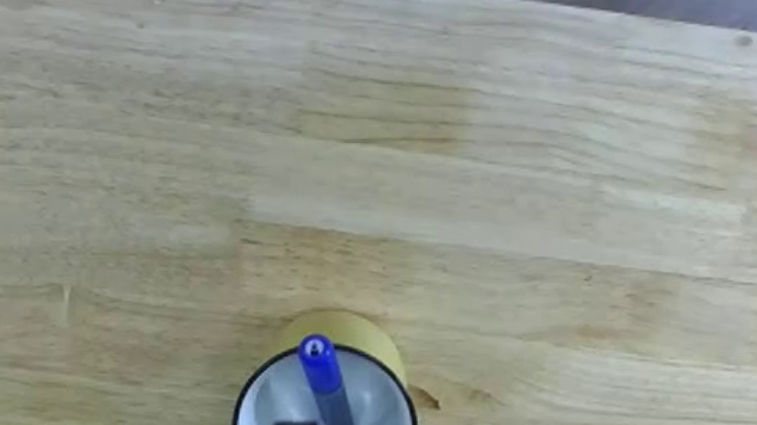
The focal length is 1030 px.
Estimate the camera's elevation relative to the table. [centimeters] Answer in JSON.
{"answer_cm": 57.7}
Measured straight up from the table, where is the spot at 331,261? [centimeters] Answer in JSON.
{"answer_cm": 0.0}
